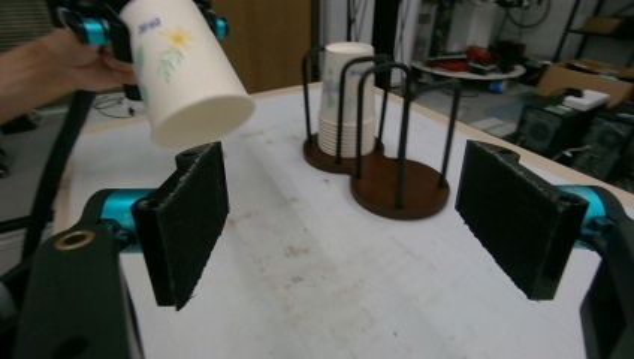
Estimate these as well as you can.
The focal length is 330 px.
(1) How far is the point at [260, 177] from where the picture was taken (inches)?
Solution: 15.1
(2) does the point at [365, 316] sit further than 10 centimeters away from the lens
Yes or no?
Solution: yes
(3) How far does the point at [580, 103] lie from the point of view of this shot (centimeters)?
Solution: 131.2
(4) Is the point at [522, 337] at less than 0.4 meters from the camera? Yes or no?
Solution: yes
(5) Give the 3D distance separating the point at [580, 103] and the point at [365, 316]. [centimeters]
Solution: 155.3
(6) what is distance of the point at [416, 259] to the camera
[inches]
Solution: 10.9
